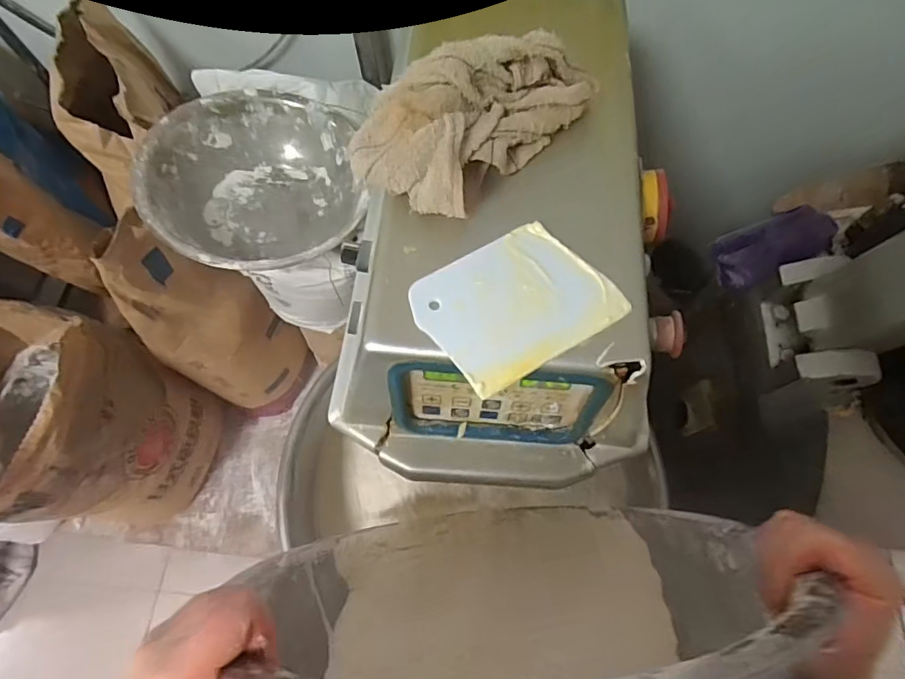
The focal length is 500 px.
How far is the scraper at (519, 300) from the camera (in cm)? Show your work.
Edges: (439, 348), (585, 261)
True span ≈ 12.4 cm
Span in the image = sqrt((585 - 439)^2 + (348 - 261)^2) = 170 px
Depth = focal length * true span / span in the image = 500 * 12.4 / 170 = 36.5 cm
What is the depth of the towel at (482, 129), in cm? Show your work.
Edges: (372, 189), (550, 31)
True span ≈ 19.0 cm
Span in the image = sqrt((550 - 372)^2 + (189 - 31)^2) = 238 px
Depth = focal length * true span / span in the image = 500 * 19.0 / 238 = 39.9 cm
